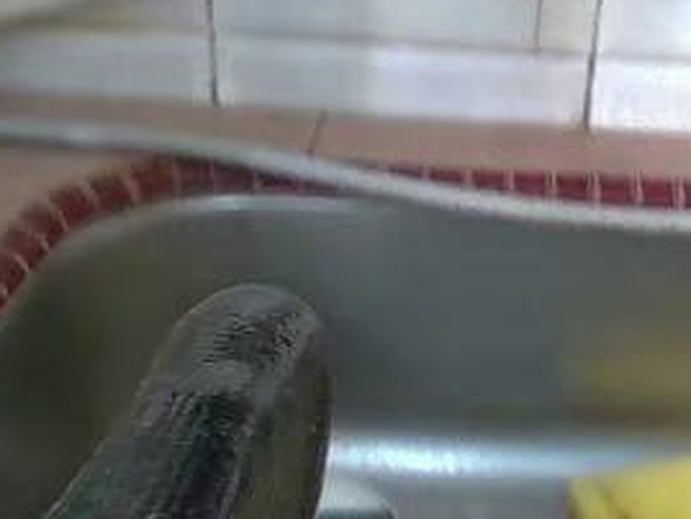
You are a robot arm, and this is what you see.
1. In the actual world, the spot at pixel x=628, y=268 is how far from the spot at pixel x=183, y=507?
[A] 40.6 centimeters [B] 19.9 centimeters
[A] 40.6 centimeters
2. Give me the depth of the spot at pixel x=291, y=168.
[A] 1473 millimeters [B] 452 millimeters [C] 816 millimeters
[B] 452 millimeters
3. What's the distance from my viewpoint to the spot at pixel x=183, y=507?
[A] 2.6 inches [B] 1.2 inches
[A] 2.6 inches
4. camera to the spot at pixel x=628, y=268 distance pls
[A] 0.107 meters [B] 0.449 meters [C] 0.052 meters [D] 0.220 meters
[B] 0.449 meters
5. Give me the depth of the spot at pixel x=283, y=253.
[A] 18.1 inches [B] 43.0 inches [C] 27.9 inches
[A] 18.1 inches
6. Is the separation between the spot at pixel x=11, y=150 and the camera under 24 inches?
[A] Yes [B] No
[A] Yes
